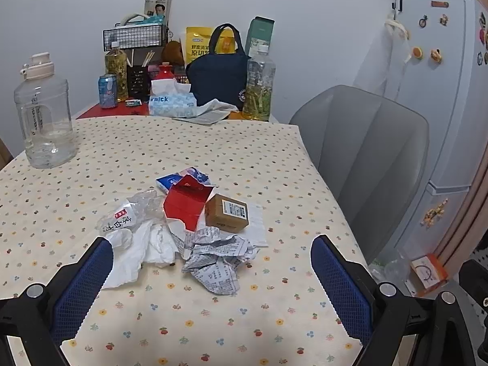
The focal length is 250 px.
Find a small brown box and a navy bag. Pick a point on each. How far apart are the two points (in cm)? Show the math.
Small brown box: at (227, 214), depth ~ 28.4 cm
Navy bag: at (214, 75), depth ~ 76.1 cm
Offset in the image plane ~ 35.3 cm
Depth offset = 76.1 - 28.4 = 47.7 cm
Distance = sqrt(offset in the image plane**2 + depth offset**2) = sqrt(35.3**2 + 47.7**2) = 59.3 cm
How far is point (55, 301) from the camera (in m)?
0.061
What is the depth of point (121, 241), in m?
0.253
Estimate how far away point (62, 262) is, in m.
0.249
